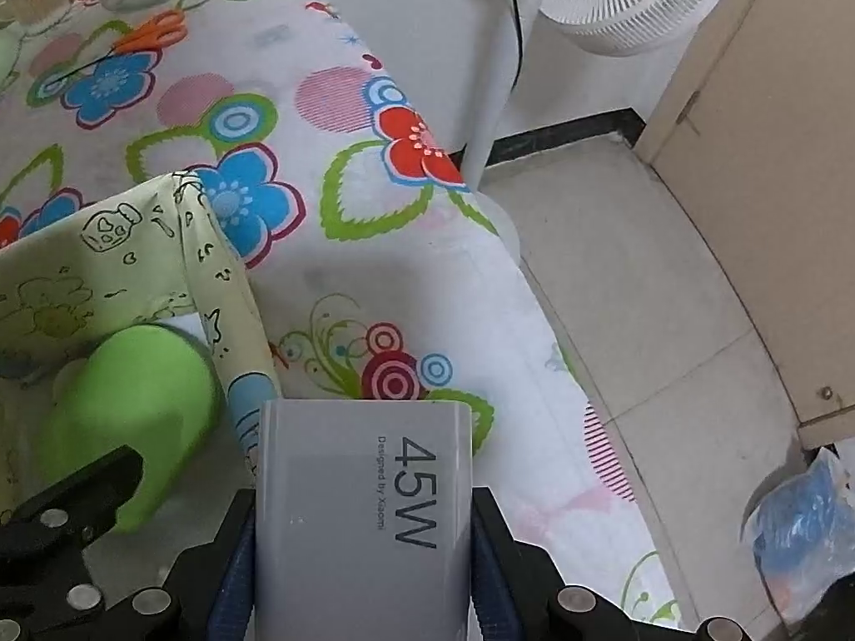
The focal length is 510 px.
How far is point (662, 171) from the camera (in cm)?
109.8
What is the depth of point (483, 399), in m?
0.236
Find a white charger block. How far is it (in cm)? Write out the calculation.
Location: (365, 489)
Edges: (255, 530), (469, 532)
Span in pixels = sqrt((469 - 255)^2 + (532 - 530)^2) = 214 px
Actual span ≈ 4.2 cm
Depth = focal length * actual span / span in pixels = 510 * 4.2 / 214 = 10.0 cm
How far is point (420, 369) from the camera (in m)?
0.241
